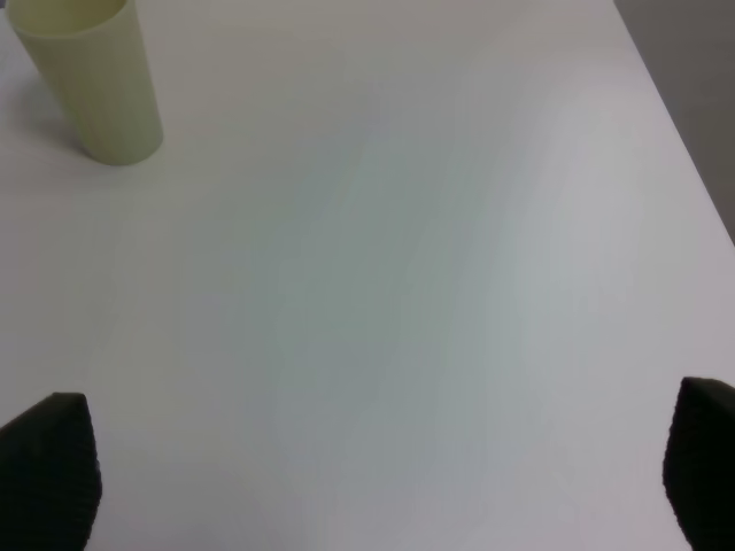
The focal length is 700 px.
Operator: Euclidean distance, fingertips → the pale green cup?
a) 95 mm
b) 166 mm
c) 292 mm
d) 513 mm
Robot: c) 292 mm
